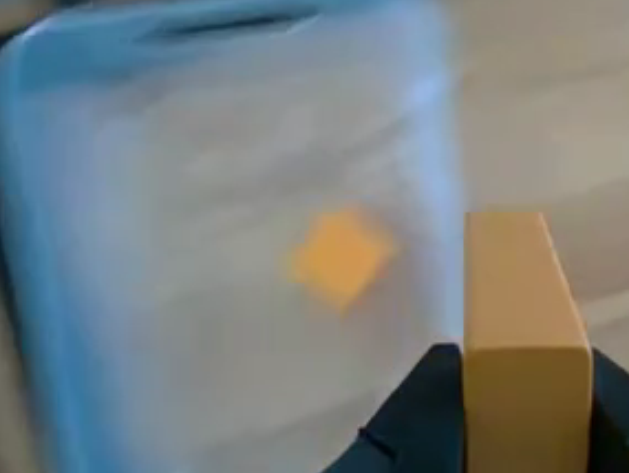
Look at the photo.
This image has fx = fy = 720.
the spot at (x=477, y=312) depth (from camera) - 9.3 centimetres
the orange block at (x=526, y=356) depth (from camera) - 8.1 centimetres
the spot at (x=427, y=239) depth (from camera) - 31.1 centimetres
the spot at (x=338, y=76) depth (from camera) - 31.8 centimetres
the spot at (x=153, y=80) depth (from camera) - 32.5 centimetres
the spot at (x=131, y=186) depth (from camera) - 32.8 centimetres
